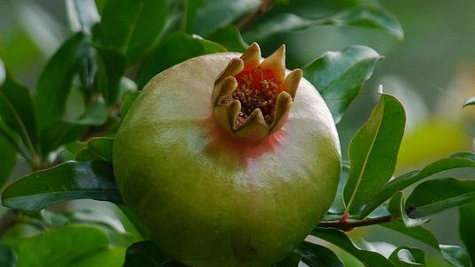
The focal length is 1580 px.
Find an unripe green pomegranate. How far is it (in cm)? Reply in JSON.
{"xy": [229, 160], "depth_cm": 44.4}
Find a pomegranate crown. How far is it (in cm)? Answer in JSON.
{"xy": [254, 93], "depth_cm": 46.5}
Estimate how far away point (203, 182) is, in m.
0.44
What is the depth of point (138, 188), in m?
0.45
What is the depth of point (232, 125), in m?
0.45
